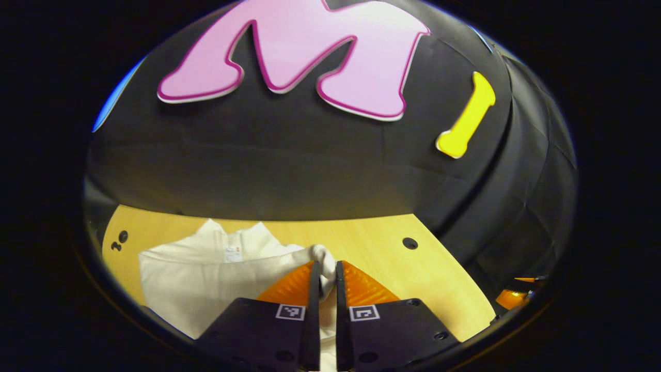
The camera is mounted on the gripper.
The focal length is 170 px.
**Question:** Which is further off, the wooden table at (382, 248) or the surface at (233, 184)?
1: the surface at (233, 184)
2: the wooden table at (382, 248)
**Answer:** 2

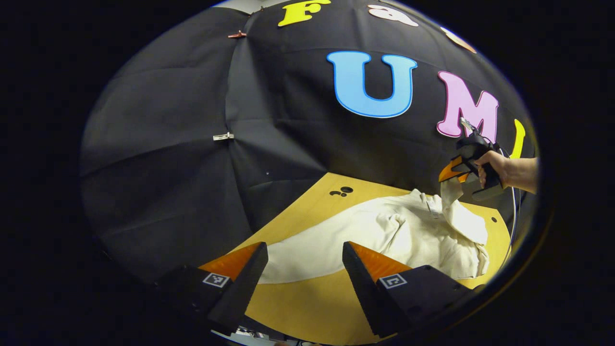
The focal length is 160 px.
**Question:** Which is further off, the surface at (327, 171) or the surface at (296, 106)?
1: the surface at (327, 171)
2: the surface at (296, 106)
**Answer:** 1

